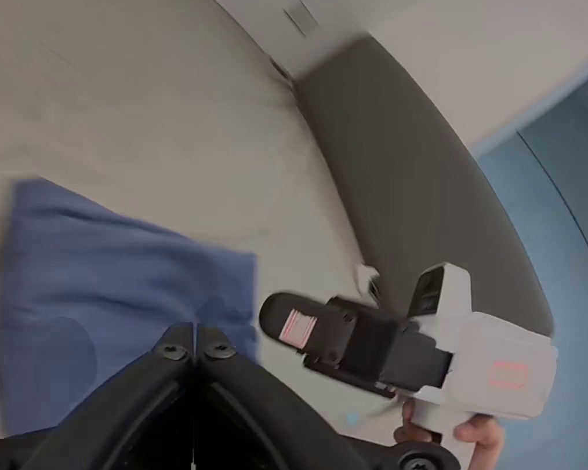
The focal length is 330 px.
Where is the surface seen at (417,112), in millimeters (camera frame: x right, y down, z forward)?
(510, -453, 1208)

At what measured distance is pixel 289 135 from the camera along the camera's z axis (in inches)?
39.77

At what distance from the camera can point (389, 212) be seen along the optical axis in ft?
3.788

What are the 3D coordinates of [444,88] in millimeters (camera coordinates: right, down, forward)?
(673, -573, 1245)

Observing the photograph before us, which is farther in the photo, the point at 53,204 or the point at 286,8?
the point at 286,8

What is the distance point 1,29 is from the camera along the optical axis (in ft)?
0.593

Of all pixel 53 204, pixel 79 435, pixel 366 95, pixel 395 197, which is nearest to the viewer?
pixel 79 435

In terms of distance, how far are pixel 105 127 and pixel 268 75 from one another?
1.049 m

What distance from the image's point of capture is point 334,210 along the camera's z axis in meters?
1.072

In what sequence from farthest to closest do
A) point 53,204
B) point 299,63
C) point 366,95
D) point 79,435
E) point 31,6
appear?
point 299,63 > point 366,95 > point 31,6 > point 53,204 > point 79,435

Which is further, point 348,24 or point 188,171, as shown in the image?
point 348,24

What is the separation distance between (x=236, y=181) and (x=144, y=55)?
0.827 feet

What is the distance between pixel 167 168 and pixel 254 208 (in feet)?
0.650

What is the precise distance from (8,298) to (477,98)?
4.876ft

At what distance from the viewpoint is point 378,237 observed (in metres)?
1.145

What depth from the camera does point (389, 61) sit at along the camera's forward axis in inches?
53.16

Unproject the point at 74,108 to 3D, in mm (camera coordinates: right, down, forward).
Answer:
(-210, -121, 252)

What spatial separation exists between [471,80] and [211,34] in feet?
3.497

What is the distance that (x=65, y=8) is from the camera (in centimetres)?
27.9

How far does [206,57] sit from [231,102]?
0.455 feet

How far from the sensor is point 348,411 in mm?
548

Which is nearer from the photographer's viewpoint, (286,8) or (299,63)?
(286,8)

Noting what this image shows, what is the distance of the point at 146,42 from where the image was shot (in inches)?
17.25
